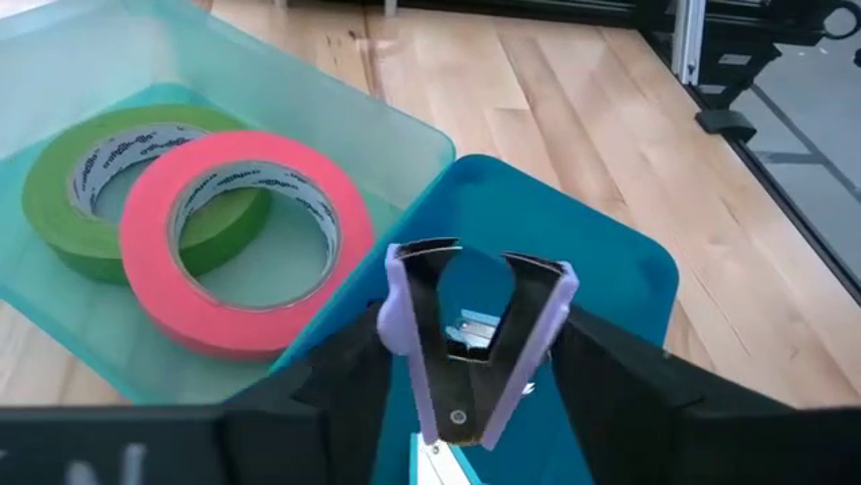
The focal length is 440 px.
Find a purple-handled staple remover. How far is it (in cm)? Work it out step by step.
Pixel: (467, 379)
Edges: (376, 327), (541, 362)
Apparent size = √((541 − 376)² + (362 − 327)²) = 169 px
Actual size ≈ 3.4 cm
Depth = focal length × actual size / apparent size = 440 × 3.4 / 169 = 8.9 cm
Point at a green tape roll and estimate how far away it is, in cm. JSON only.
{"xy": [121, 139], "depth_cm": 25.8}
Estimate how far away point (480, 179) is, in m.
0.243
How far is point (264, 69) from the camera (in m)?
0.272
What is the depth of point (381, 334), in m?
0.089
